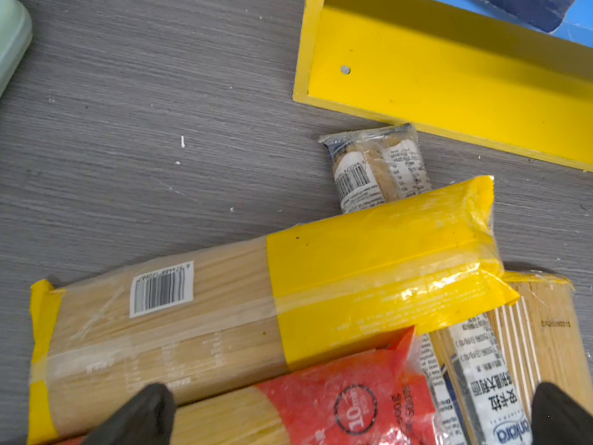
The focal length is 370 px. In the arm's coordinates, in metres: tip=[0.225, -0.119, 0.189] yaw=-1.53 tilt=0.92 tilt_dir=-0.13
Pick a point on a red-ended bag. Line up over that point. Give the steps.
Red-ended bag: at (337, 395)
Going straight down, the gripper lands at: (294, 394)
Offset right in the image ~ 0.021 m
Offset up in the image ~ -0.001 m
Image right, in the arm's axes = (cos(yaw), sin(yaw)) = (cos(-1.53), sin(-1.53)) = (0.041, -0.999)
Image up, in the arm's axes = (-sin(yaw), cos(yaw)) = (0.999, 0.041)
Move = offset right * image right + offset up * image up = 0.021 * (0.041, -0.999) + (-0.001) * (0.999, 0.041) = (0.000, -0.021) m
New position = tip + move = (0.225, -0.119) + (0.000, -0.021) = (0.225, -0.140) m
Distance to move = sqrt(0.000**2 + (-0.021)**2) = 0.021 m
Lined up before the move (within 0.02 m)? 0.021 >= 0.02, so no
